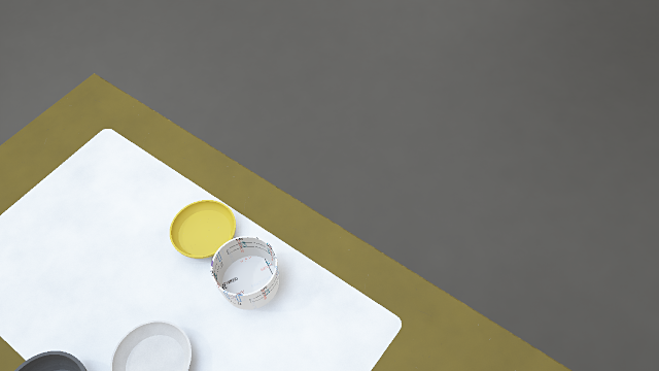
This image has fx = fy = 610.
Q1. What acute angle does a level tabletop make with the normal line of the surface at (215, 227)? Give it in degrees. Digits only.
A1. 90

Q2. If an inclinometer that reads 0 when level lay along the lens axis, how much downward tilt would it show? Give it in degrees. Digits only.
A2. 55

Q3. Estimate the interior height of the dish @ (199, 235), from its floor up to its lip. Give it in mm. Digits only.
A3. 10

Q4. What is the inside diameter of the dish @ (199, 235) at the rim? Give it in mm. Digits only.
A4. 64

